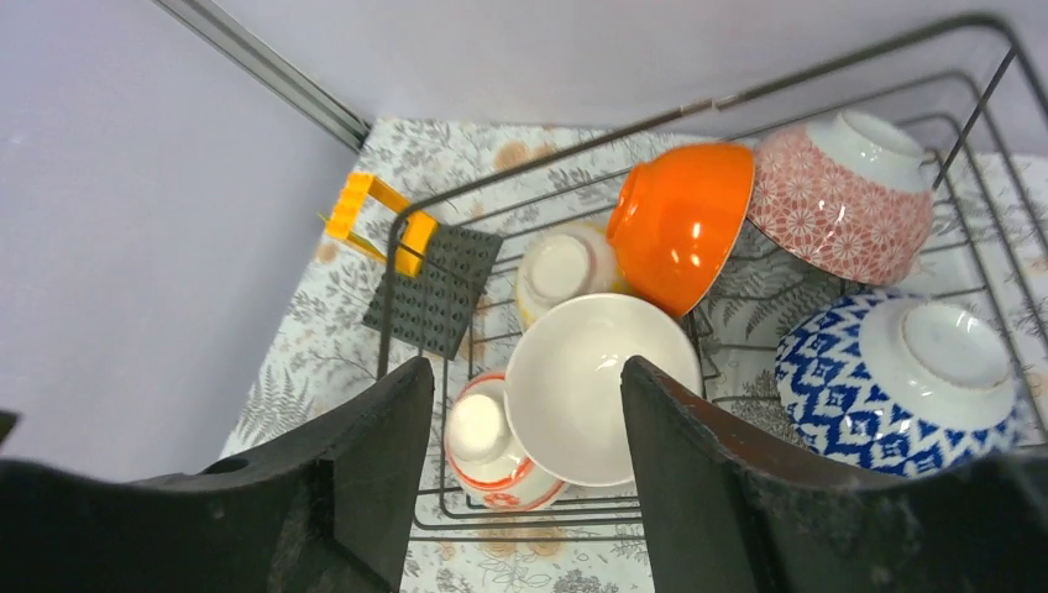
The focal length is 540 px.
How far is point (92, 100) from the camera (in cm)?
49.2
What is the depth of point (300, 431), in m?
0.093
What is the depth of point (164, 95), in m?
0.537
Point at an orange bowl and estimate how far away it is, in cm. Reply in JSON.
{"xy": [679, 216], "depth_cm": 29.8}
